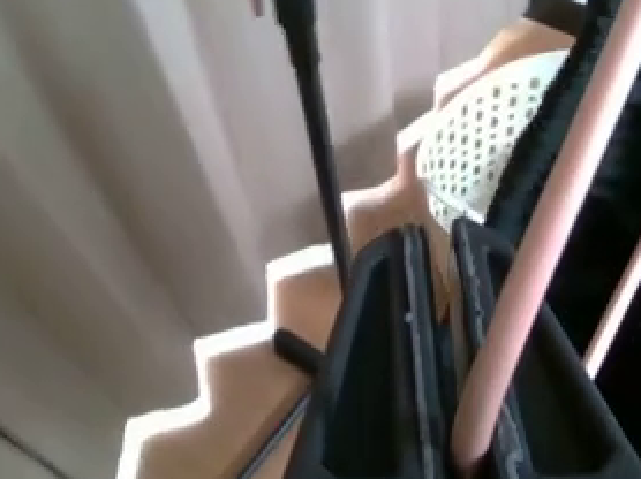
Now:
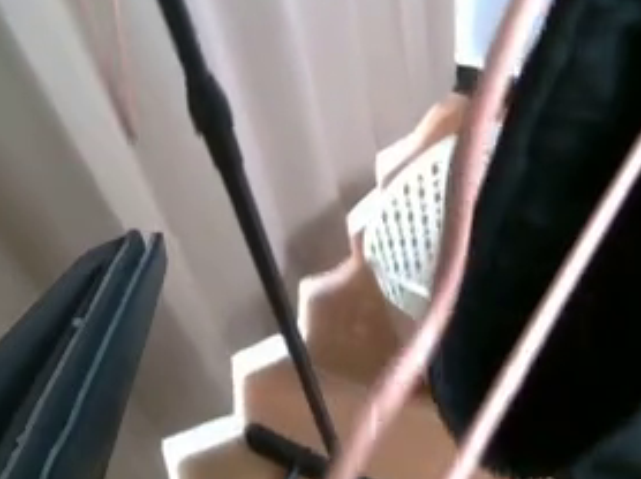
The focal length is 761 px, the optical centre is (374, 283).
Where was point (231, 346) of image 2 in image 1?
[269, 250]
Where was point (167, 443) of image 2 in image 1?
[198, 342]
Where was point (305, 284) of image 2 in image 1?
[348, 195]
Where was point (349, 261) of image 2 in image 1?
[396, 177]
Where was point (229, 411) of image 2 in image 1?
[263, 316]
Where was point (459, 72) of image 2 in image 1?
out of view
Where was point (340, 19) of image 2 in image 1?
out of view
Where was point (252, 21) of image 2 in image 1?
out of view
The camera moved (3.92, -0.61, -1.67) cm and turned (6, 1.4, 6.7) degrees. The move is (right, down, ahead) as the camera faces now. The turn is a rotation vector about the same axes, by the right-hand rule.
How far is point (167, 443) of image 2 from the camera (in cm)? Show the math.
In image 1: (198, 342)
Lens distortion: small
With the camera's turn undone = (198, 342) rotated by (-6, -1.4, -6.7) degrees = (188, 445)
Shift in x = 188 − 167 = 21 px
Pixels from centre = 188 − 374 = -186 px
Depth = (focal length × move right − pixels from centre × move ahead) ÷ shift = (761 × 3.92 − (-186) × (-1.67)) ÷ 21 = (2983.12 − 310.62) ÷ 21 = 2672.5 ÷ 21 = 127.3 cm
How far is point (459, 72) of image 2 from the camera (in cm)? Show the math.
In image 1: out of view, so can't triangulate
Depth by eye ≈ 181.4 cm
